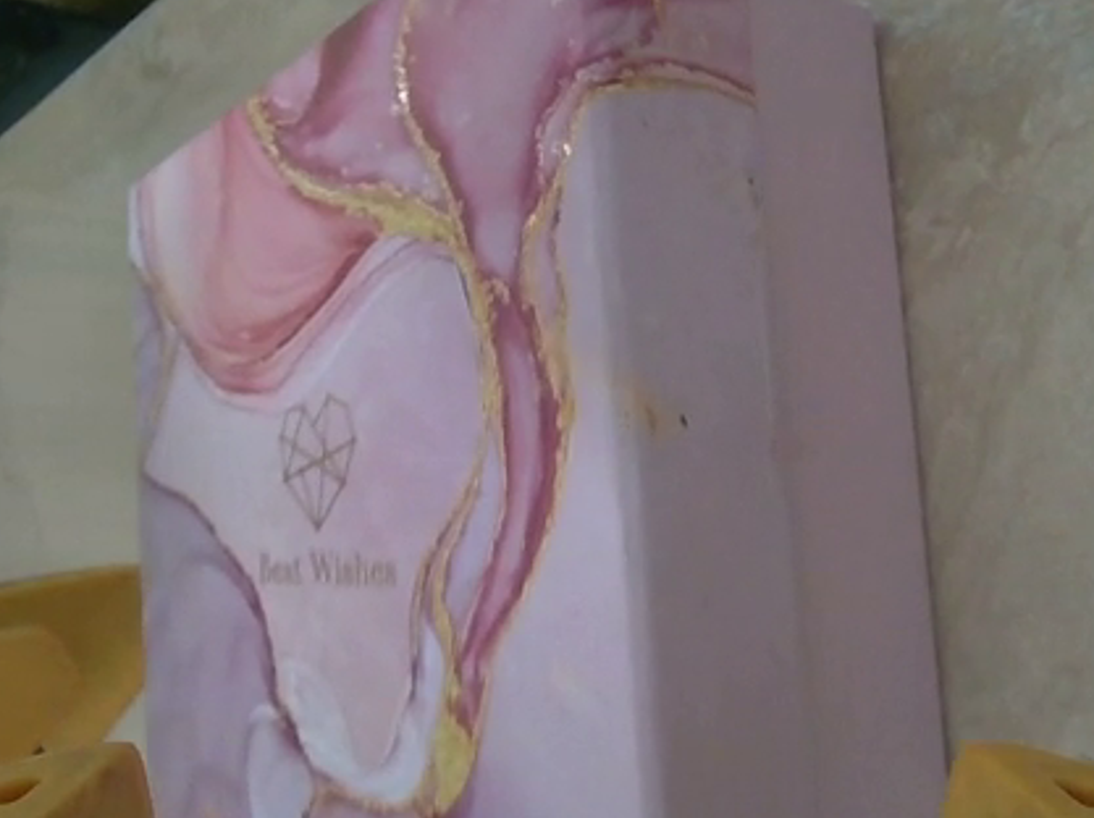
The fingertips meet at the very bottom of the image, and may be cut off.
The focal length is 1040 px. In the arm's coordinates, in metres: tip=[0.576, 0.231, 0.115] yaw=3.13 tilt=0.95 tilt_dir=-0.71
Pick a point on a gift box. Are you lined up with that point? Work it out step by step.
Gift box: pixel (536, 622)
Spot straight below the gripper: (996, 675)
Error right in the picture ~ -0.025 m
Error up in the picture ~ 0.012 m
Picture right, in the arm's axes = (cos(yaw), sin(yaw)) = (cos(3.13), sin(3.13)) = (-1.000, 0.012)
Picture up, in the arm's axes = (-sin(yaw), cos(yaw)) = (-0.012, -1.000)
Move = error right * picture right + error up * picture up = -0.025 * (-1.000, 0.012) + 0.012 * (-0.012, -1.000) = (0.025, -0.012) m
Goal = tip + move = (0.576, 0.231) + (0.025, -0.012) = (0.601, 0.219) m
Length of the move = sqrt(0.025**2 + (-0.012)**2) = 0.028 m
Lined up (within 0.02 m)? 0.028 >= 0.02, so no
